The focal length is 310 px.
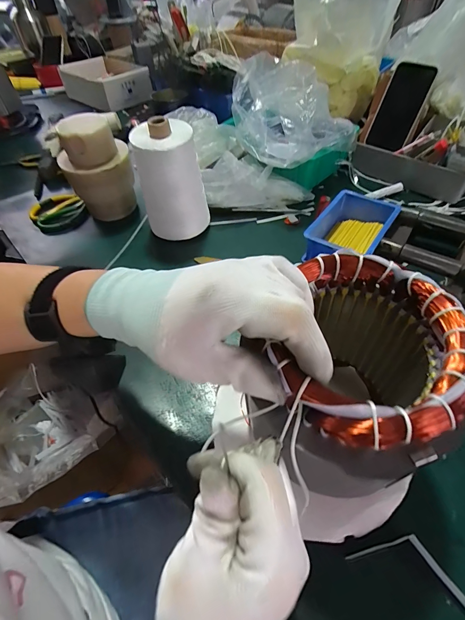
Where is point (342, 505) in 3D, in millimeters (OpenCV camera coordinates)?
(96, 171, 271)

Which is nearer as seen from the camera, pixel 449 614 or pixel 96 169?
pixel 449 614

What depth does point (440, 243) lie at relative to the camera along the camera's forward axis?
505mm

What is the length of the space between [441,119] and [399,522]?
2.238 ft

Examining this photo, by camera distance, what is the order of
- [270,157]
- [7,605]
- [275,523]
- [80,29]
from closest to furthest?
[275,523]
[7,605]
[270,157]
[80,29]

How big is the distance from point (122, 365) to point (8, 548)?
0.15 m

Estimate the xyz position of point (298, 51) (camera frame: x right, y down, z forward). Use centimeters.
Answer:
(14.6, -57.7, 69.2)

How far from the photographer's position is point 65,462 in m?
0.60

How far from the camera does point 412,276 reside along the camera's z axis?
21.9 centimetres

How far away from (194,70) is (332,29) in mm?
333

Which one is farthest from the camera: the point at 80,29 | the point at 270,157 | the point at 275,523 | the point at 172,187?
the point at 80,29

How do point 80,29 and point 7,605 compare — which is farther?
point 80,29

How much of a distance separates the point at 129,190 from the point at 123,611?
2.008ft

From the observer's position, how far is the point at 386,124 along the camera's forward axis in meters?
0.60

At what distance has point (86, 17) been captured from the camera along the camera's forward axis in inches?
47.76

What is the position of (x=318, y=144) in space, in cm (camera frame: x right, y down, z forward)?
(14.6, -28.1, 52.7)

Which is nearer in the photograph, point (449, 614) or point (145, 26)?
point (449, 614)

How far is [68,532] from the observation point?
41.6 cm

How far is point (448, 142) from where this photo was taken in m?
0.54

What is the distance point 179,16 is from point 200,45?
156 millimetres

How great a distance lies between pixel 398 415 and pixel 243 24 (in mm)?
1261

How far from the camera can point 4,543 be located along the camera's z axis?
0.741 ft

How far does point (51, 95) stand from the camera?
104.3cm
